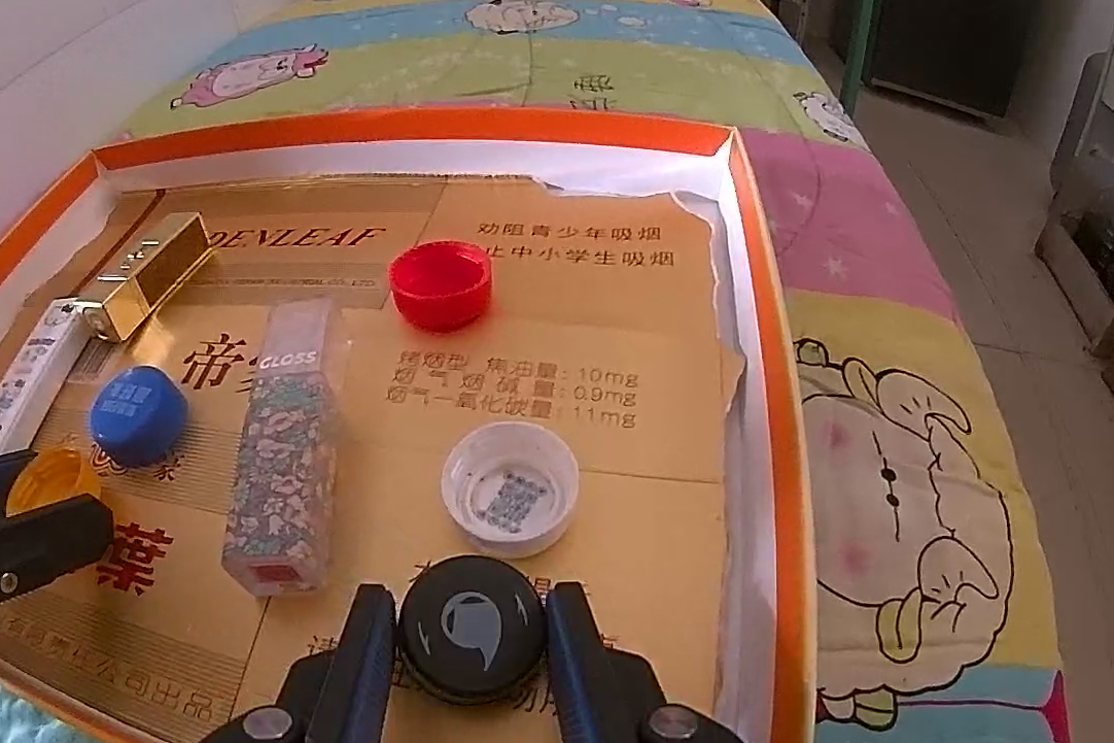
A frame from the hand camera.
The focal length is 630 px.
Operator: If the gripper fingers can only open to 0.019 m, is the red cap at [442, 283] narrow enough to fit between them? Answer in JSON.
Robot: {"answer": false}
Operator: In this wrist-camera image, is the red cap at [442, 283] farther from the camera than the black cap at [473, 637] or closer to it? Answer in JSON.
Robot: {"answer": "farther"}
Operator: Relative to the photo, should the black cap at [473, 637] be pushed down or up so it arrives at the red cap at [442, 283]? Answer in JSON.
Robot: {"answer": "up"}
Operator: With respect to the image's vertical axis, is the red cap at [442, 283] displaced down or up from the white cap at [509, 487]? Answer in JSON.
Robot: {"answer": "up"}
